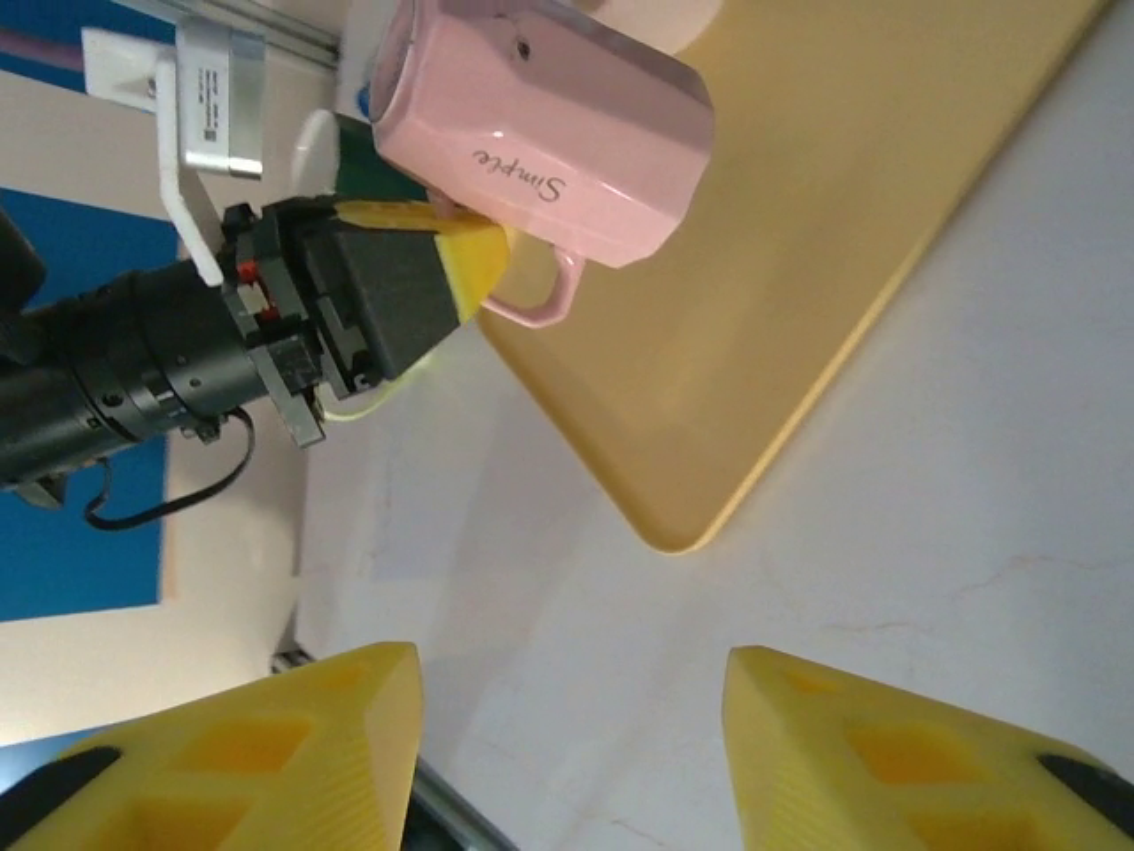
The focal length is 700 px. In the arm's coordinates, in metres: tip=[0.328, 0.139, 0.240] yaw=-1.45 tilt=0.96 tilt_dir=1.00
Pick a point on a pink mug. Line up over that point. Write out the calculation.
Pink mug: at (525, 110)
Going straight down, the gripper lands at: (1050, 558)
Error right in the picture ≈ -0.099 m
Error up in the picture ≈ 0.147 m
Picture right, in the arm's axes = (cos(yaw), sin(yaw)) = (cos(-1.45), sin(-1.45)) = (0.121, -0.993)
Picture up, in the arm's axes = (-sin(yaw), cos(yaw)) = (0.993, 0.121)
Move = error right × picture right + error up × picture up = -0.099 × (0.121, -0.993) + 0.147 × (0.993, 0.121) = (0.134, 0.116) m
New position = tip + move = (0.328, 0.139) + (0.134, 0.116) = (0.462, 0.255) m
Distance to move = √(0.134² + 0.116²) = 0.177 m
Lined up already (within 0.02 m)? 0.177 ≥ 0.02, so no
